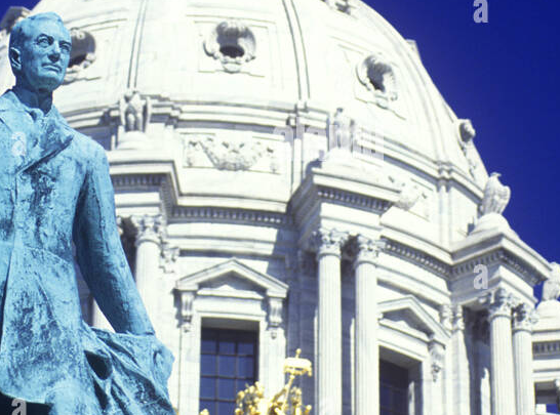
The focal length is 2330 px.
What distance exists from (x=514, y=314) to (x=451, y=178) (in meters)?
6.16

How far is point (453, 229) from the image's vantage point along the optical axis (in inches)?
2900

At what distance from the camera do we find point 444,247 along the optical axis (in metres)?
71.9

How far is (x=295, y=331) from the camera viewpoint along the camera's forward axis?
67718 millimetres

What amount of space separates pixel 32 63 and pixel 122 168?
175 feet

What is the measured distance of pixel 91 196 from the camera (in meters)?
13.3

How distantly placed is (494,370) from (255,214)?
8.40m

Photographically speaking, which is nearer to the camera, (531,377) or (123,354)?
(123,354)

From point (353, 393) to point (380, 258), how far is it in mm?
5820

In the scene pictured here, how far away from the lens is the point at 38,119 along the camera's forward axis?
13.4 meters

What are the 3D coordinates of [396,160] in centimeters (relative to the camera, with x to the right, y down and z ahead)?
(369, -149, 7368)

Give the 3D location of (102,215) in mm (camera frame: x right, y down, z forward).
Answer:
(-1016, 47, 13329)

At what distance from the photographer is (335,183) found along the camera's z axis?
6660 centimetres

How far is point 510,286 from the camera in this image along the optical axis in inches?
2774

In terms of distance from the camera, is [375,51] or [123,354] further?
[375,51]

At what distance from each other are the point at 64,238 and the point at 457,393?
56.7m

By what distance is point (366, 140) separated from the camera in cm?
7263

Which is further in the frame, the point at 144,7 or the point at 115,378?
the point at 144,7

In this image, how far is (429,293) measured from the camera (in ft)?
231

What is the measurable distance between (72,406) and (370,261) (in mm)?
54755

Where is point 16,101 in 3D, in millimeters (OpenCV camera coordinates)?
(-1518, -610, 13476)
